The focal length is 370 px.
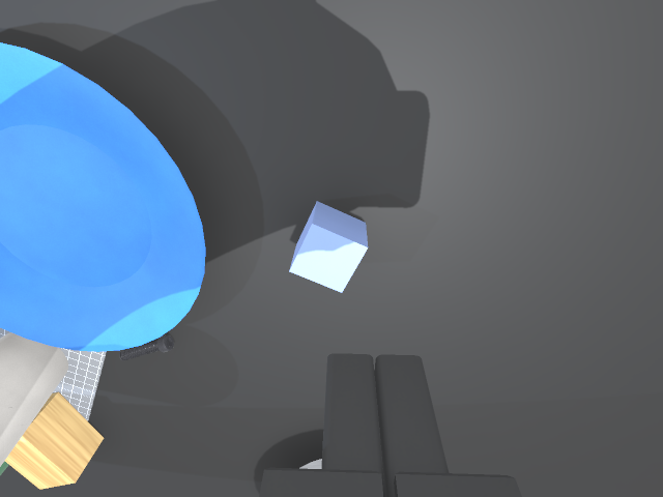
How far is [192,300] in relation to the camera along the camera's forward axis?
238 mm

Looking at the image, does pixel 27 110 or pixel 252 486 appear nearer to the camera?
pixel 27 110

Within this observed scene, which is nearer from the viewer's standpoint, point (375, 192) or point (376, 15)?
point (376, 15)

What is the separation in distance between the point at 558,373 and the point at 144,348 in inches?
12.82

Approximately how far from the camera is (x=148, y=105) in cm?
20.6

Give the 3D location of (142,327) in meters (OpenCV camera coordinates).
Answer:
(-0.133, 0.056, 0.257)

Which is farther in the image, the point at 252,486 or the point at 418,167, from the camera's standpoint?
the point at 252,486

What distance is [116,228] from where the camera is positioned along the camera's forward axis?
23.9cm

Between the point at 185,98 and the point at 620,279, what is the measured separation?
297 millimetres

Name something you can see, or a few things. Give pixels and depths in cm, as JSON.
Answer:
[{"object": "plate", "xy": [88, 214], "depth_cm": 23.5}, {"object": "block", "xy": [55, 445], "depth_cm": 30.8}, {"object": "cube", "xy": [329, 247], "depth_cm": 20.6}, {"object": "bolt", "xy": [150, 347], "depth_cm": 28.3}]

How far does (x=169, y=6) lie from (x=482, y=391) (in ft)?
1.109

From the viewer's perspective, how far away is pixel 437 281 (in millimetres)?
253

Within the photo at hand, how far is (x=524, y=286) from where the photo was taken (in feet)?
0.828

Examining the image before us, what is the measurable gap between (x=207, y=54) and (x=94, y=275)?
0.561 ft

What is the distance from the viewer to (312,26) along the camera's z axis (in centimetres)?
18.5

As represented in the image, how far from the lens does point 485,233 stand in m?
0.235

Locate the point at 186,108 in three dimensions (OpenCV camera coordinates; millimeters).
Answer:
(-81, -79, 206)

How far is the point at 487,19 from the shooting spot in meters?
0.180
